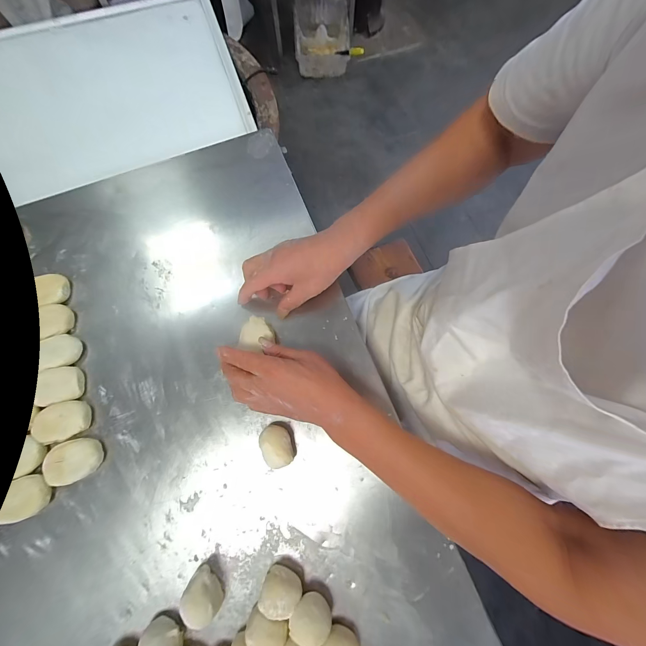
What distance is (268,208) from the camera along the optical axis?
17.62 inches

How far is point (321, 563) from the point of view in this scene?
324mm

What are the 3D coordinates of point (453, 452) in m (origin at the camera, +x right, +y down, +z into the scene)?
(0.163, 0.160, 0.349)

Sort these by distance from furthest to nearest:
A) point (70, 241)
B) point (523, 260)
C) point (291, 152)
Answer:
point (291, 152) > point (70, 241) > point (523, 260)

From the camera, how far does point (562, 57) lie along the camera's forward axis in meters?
0.200

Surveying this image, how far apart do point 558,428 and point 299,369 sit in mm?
219

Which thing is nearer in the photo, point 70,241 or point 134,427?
point 134,427

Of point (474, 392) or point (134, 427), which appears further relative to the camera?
point (134, 427)

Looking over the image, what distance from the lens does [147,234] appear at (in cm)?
41.7

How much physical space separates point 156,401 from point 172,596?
211 millimetres

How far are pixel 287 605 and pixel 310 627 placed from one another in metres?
0.028

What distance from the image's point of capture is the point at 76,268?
401 mm

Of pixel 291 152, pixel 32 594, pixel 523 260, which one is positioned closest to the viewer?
pixel 523 260

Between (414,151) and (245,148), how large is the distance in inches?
53.85

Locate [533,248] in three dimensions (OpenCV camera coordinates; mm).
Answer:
(159, -57, 212)

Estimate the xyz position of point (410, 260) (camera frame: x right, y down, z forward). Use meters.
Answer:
(0.193, -0.138, 0.618)

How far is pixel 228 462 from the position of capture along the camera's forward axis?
348mm

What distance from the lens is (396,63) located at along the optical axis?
65.39 inches

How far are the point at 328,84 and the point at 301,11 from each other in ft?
1.089

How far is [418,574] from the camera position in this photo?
0.320 meters

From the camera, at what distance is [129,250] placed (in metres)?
0.412

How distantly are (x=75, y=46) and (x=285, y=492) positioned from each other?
3.272 ft

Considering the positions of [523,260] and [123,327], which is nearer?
[523,260]
